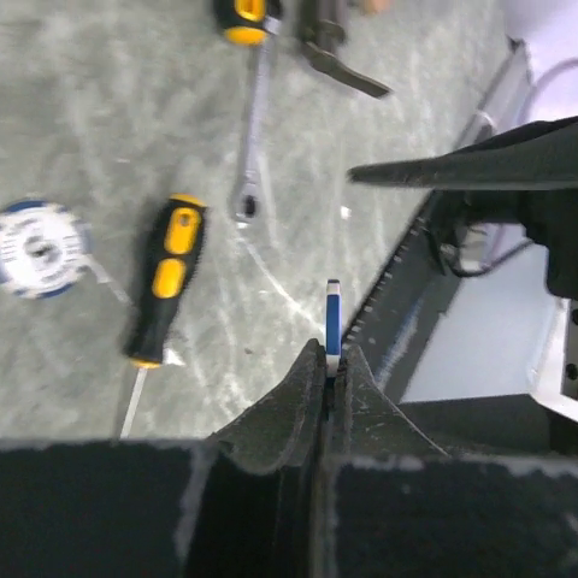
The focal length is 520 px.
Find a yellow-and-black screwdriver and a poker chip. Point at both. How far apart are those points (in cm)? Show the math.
Yellow-and-black screwdriver: at (178, 225), depth ≈ 24.5 cm
Poker chip: at (36, 241), depth ≈ 21.1 cm
Offset in the image plane ≈ 4.8 cm
Depth offset = 24.5 − 21.1 = 3.4 cm
Distance = √(offset in the image plane² + depth offset²) = √(4.8² + 3.4²) = 5.9 cm
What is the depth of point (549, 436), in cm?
15.3
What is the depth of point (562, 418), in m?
0.164
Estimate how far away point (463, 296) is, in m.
0.613
